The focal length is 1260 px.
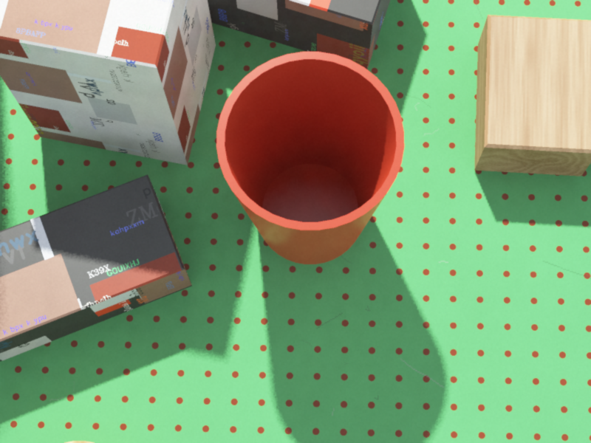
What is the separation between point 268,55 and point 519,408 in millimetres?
196

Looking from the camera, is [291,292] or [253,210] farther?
[291,292]

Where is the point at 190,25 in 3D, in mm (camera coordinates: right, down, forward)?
(-42, -79, 510)

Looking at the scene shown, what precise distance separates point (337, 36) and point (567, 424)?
0.642ft

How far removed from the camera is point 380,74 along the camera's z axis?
582 millimetres

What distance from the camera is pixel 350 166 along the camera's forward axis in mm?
549

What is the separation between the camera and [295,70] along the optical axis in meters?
0.48

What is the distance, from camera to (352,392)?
545 mm

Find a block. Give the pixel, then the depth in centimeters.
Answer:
(533,96), 54.0 centimeters

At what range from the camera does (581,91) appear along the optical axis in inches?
21.29

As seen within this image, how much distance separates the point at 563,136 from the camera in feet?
1.76

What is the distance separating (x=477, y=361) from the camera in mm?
548

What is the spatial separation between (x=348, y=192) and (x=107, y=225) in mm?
109

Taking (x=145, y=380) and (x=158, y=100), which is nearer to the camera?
(x=158, y=100)

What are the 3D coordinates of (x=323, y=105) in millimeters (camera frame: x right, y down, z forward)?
(11, -47, 510)

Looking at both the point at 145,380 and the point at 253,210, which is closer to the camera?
the point at 253,210

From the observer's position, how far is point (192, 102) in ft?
1.81

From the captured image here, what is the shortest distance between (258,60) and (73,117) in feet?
0.32
